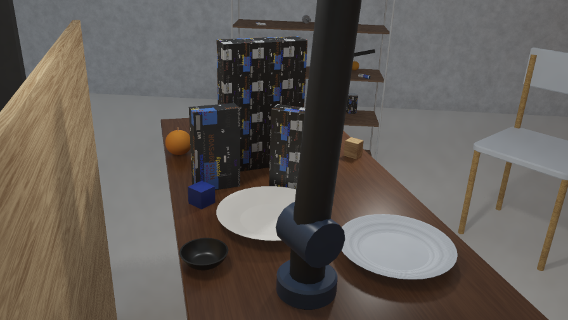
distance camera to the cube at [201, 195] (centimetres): 101.0
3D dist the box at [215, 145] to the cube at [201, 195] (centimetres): 11.8
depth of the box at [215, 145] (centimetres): 106.2
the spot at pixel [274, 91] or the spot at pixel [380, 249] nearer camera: spot at pixel [380, 249]
